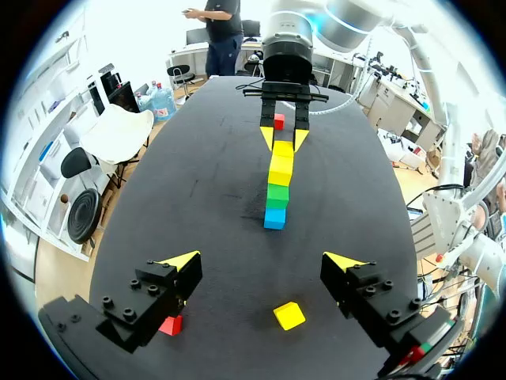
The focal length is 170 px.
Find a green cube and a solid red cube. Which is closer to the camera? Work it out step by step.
Green cube: pixel (278, 197), depth ≈ 23.2 cm
Solid red cube: pixel (171, 324), depth ≈ 14.9 cm
Comparison: 14.9 < 23.2
Closer to the camera: solid red cube
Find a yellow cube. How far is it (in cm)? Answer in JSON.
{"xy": [288, 314], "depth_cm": 17.3}
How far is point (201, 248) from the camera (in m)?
0.24
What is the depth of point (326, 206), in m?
0.30
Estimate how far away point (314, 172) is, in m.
0.34
